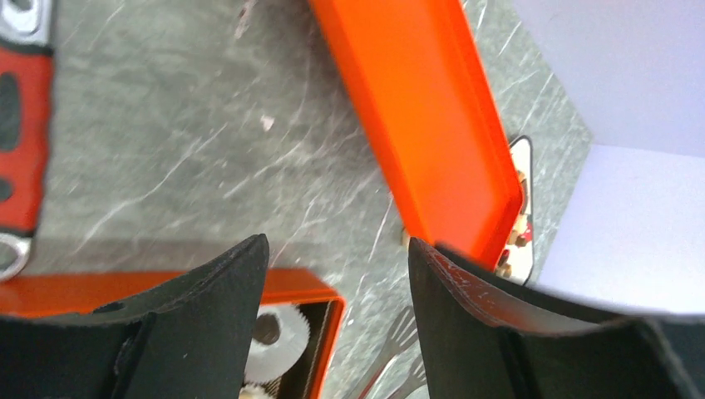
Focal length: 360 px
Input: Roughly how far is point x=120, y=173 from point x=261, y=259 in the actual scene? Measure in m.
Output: It's about 0.156 m.
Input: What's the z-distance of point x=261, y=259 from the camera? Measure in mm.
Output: Point x=261, y=259 sits about 140 mm away.
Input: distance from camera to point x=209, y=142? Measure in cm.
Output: Estimated at 26.6 cm.
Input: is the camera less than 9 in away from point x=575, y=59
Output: No.
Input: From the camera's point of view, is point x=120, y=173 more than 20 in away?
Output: No.
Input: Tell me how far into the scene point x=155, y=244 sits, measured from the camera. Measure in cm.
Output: About 26.1 cm.
